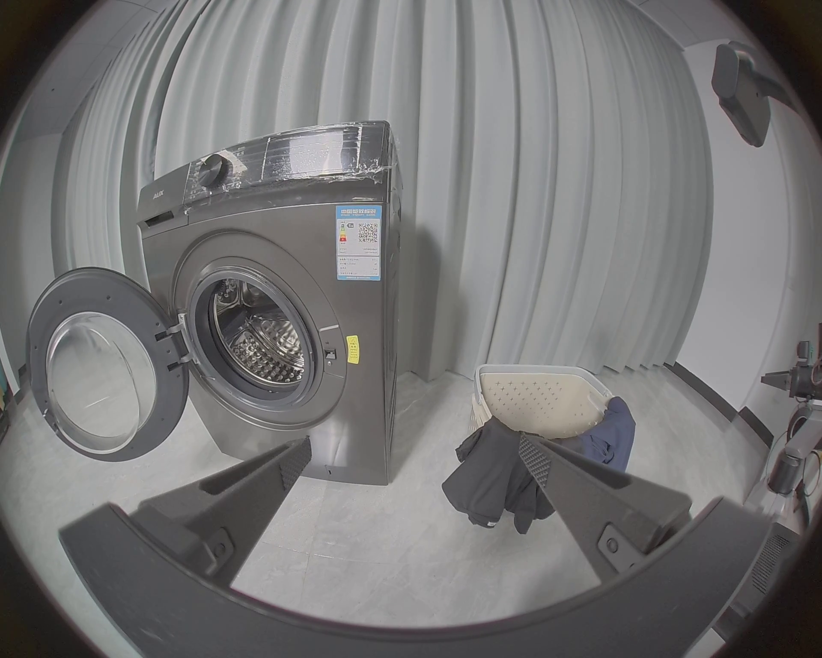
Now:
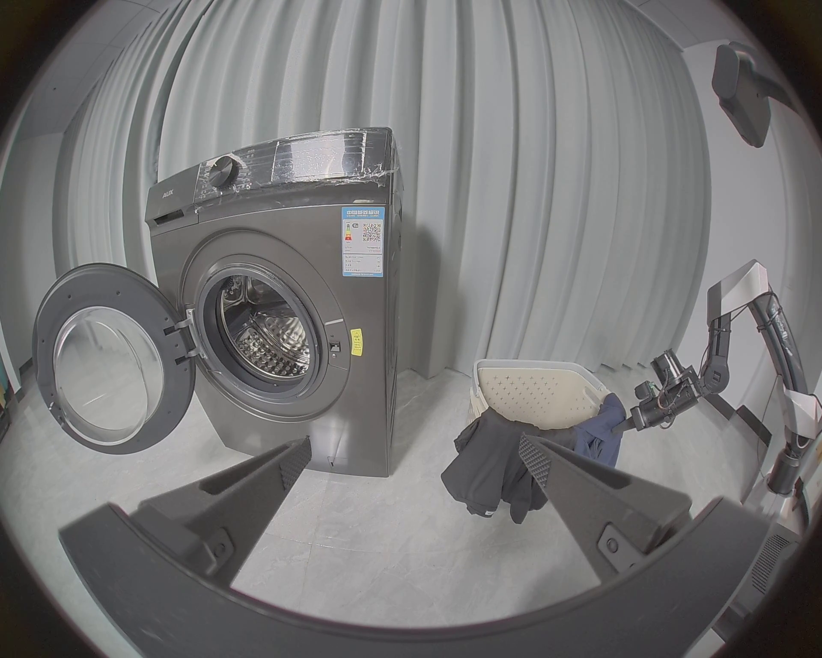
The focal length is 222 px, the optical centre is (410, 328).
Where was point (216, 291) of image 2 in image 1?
[208, 295]
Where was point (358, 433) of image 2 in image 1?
[355, 442]
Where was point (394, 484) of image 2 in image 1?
[393, 492]
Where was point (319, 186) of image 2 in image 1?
[312, 184]
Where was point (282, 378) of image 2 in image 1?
[278, 384]
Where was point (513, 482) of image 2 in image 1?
[517, 492]
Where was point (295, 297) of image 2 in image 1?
[288, 302]
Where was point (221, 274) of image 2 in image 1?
[212, 278]
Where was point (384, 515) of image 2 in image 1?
[383, 524]
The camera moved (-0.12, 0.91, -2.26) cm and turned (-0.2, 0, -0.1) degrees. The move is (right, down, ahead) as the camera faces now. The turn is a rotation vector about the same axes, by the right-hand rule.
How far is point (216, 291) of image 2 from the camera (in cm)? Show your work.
Same point in image 1: (208, 295)
Lens distortion: too large to triangulate
Depth ≈ 41.3 cm
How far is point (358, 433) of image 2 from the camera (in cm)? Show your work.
Same point in image 1: (355, 442)
Lens distortion: too large to triangulate
Depth ≈ 51.3 cm
